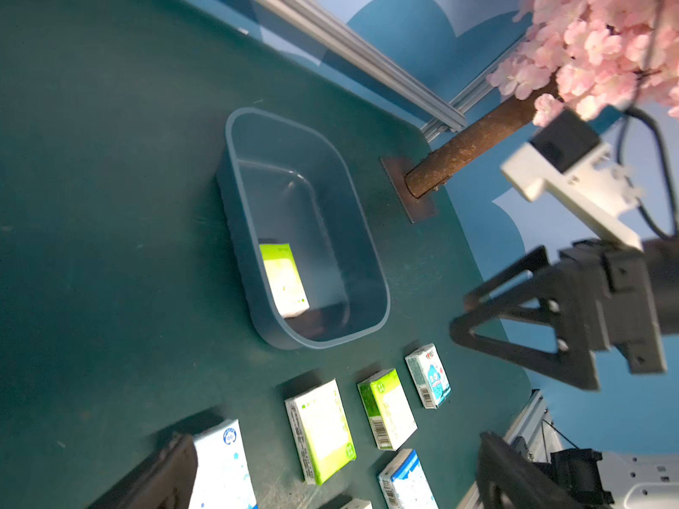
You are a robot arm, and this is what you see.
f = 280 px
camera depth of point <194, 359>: 23 cm.
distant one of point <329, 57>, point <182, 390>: Point <329, 57>.
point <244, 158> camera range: 34 cm.
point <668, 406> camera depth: 53 cm.
